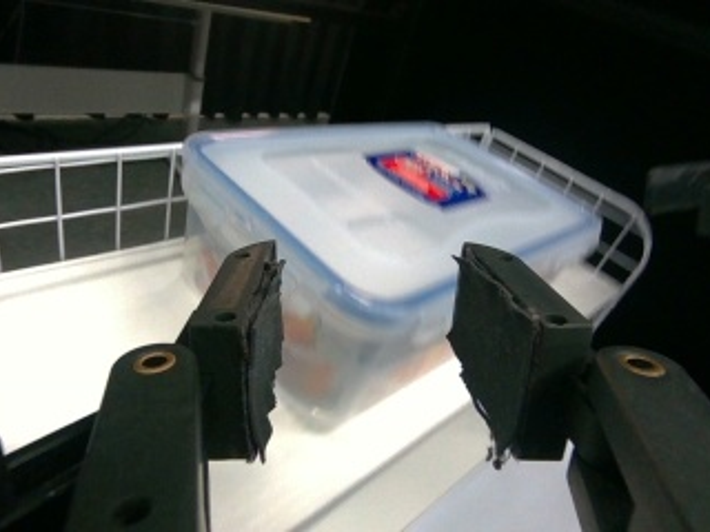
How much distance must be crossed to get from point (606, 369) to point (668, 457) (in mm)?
17

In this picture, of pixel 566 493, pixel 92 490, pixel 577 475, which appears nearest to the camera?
pixel 92 490

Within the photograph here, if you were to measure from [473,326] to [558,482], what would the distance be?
0.42m

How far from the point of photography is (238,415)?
0.08m

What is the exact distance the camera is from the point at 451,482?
39.7cm

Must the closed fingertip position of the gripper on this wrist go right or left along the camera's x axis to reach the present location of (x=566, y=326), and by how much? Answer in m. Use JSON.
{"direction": "right", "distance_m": 0.030}

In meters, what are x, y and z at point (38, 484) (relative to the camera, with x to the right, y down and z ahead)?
(-0.040, 0.028, 0.058)

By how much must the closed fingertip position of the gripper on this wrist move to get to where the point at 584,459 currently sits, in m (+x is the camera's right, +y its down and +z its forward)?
(0.032, 0.022, -0.039)

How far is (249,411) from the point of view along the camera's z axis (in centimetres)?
7.8

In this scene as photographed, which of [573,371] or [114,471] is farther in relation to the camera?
[573,371]

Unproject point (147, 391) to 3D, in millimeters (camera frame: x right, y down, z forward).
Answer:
(-28, 17, 62)

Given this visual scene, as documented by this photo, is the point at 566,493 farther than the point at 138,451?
Yes

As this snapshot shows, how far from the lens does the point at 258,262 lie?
96 mm

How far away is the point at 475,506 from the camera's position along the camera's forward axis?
0.40m

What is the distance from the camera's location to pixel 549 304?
3.21 inches

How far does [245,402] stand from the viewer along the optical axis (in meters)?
0.08

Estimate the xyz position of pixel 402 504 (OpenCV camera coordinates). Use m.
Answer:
(0.036, 0.182, 0.368)

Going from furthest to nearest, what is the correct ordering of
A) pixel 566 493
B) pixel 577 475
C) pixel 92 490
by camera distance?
1. pixel 566 493
2. pixel 577 475
3. pixel 92 490

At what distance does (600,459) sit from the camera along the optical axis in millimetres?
71

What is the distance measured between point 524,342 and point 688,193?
0.27 m

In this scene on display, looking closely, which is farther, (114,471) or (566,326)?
(566,326)

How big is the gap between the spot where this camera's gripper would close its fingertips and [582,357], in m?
0.05

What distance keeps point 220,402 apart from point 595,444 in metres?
0.06

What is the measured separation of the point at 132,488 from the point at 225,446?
32 millimetres

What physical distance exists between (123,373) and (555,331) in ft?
0.21

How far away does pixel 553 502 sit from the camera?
16.85 inches

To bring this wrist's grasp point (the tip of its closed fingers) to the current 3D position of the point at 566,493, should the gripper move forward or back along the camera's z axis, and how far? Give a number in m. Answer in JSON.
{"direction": "forward", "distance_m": 0.325}
